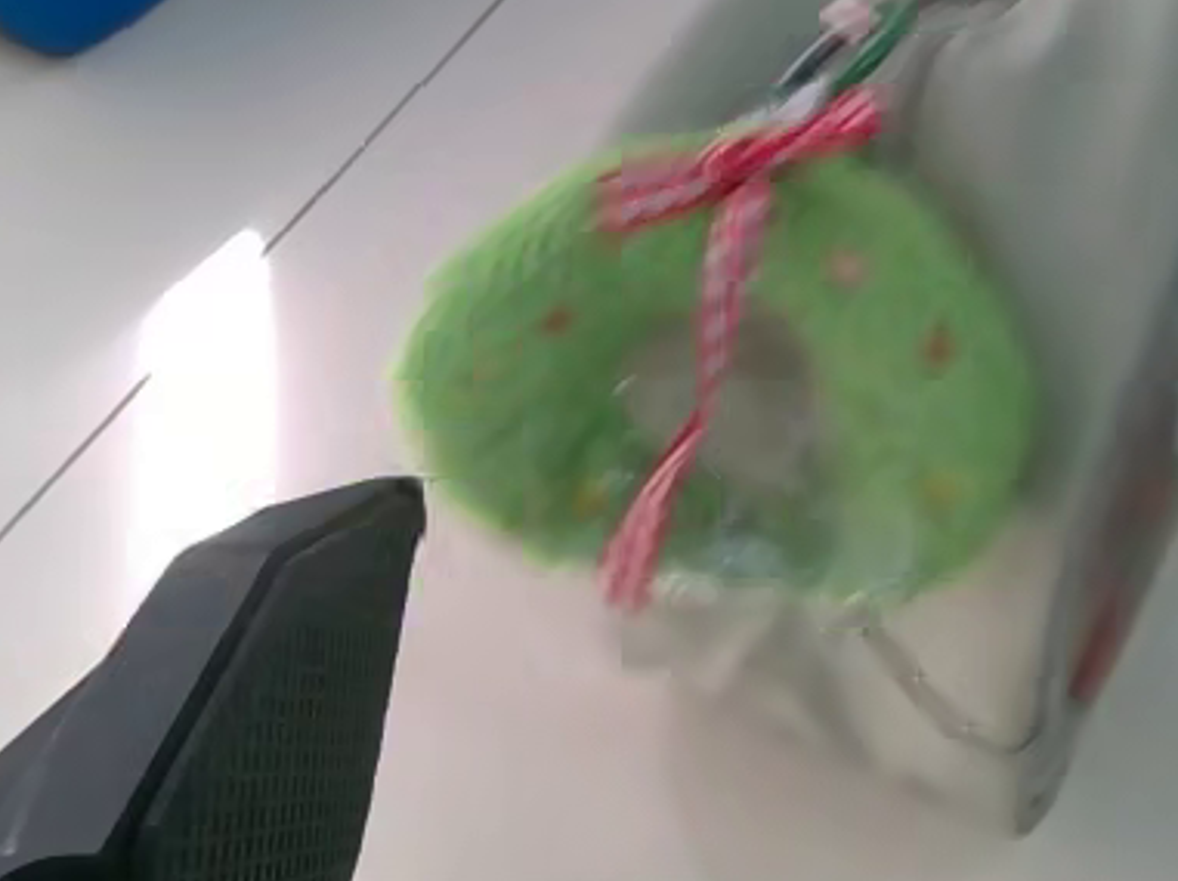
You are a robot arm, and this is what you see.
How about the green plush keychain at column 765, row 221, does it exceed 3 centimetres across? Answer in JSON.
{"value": true}

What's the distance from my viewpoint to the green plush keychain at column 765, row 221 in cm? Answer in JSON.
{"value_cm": 14.1}

